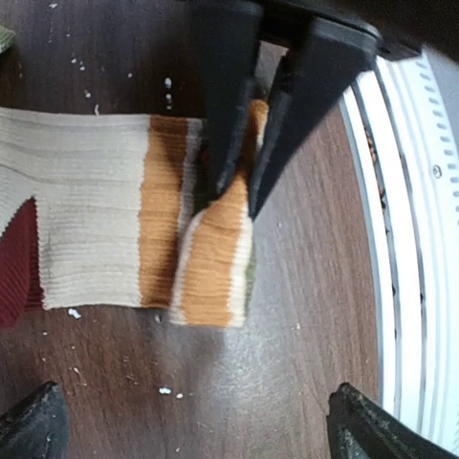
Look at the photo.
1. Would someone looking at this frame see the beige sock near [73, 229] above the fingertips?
Yes
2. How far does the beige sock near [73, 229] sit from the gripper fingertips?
Roughly 79 mm
